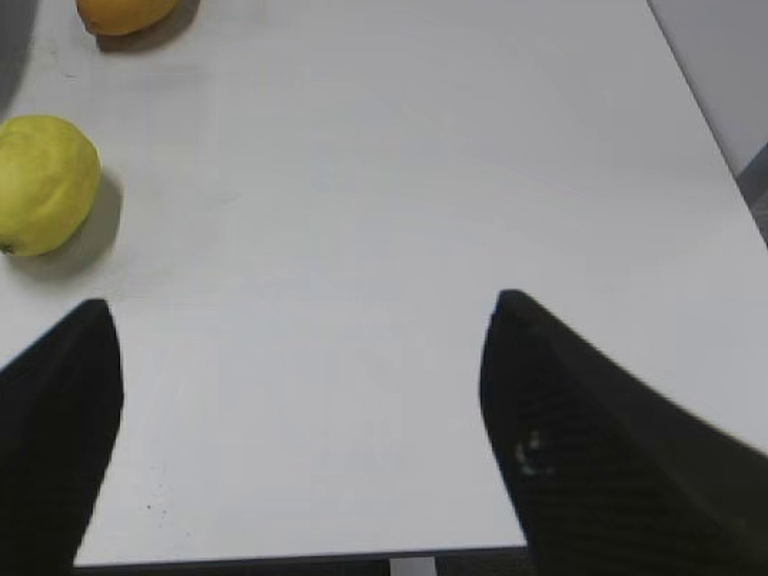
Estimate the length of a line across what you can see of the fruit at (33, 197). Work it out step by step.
Physical size ≈ 7.1 cm
Edge pixels: (33, 116), (33, 255)
Apparent size = 255 − 116 = 139 px
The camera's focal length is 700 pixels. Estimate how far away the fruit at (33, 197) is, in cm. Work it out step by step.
Distance from the camera = focal length × physical size ÷ apparent size = 700 × 7.1 ÷ 139 = 35.8 cm
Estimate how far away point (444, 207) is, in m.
0.392
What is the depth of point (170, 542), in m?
0.293
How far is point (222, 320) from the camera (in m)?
0.351
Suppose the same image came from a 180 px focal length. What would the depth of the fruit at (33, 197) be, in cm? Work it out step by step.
Distance from the camera = focal length × physical size ÷ apparent size = 180 × 7.1 ÷ 139 = 9.2 cm
